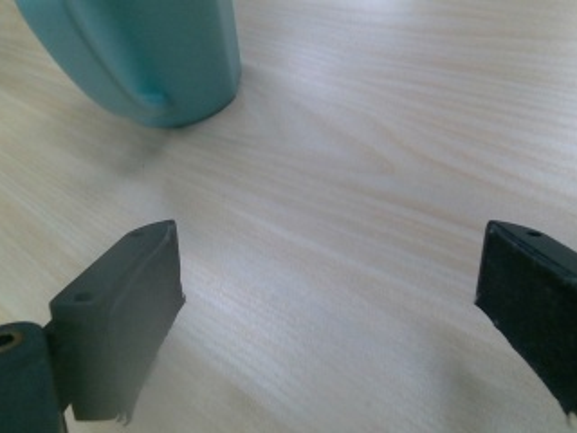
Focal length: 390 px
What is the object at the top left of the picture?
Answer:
A teal mug
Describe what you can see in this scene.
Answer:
A teal mug stands on a pale wood-grain surface, with its top cut off by the edge of the photo. Two dark gripper fingers reach in from the left and right sides, and the surface between them is empty.
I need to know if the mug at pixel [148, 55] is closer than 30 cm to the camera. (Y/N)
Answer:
Y
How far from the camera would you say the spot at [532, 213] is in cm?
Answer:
It's 14.6 cm away.
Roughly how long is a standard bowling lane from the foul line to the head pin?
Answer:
About 18 metres (60 feet)
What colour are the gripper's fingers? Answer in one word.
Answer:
Black
